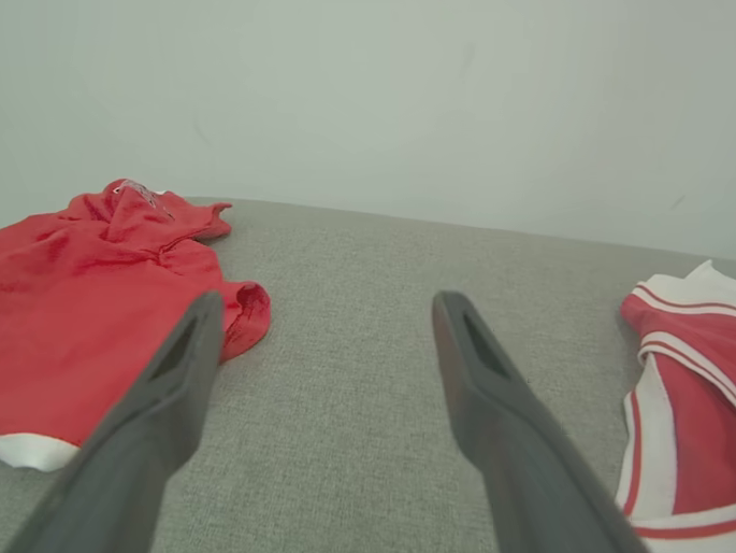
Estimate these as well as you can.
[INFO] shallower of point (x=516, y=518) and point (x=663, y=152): Point (x=516, y=518).
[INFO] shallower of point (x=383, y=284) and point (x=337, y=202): Point (x=383, y=284).
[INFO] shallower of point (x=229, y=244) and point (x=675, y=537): Point (x=675, y=537).
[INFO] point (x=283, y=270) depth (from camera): 38.0 cm.
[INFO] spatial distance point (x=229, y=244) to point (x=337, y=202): 28.0 cm.
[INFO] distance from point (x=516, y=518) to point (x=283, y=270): 32.1 cm.
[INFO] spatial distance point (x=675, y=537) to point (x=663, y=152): 53.3 cm.
